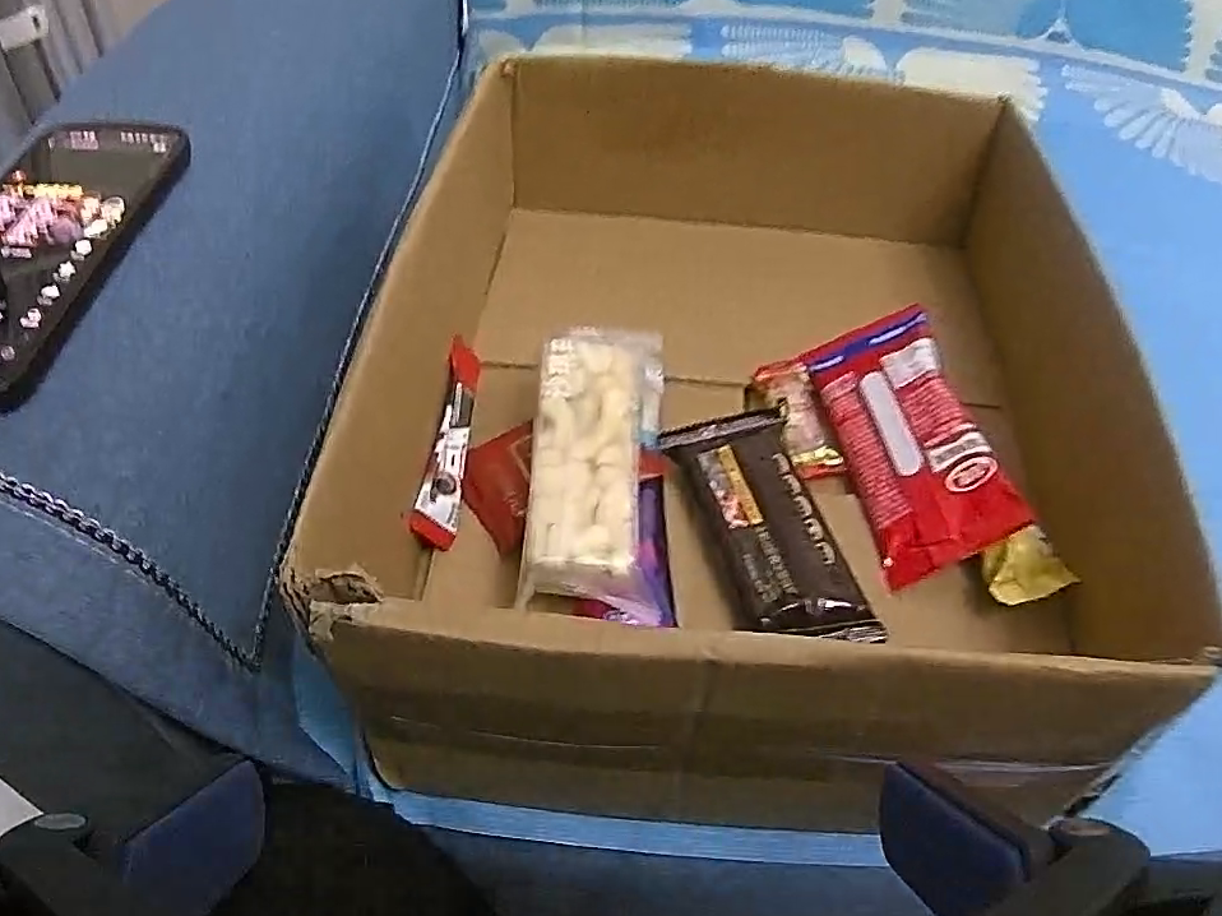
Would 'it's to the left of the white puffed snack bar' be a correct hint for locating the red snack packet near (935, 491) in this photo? no
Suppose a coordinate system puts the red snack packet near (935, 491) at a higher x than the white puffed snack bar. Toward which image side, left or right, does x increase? right
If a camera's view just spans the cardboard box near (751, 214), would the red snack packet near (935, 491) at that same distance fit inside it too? yes
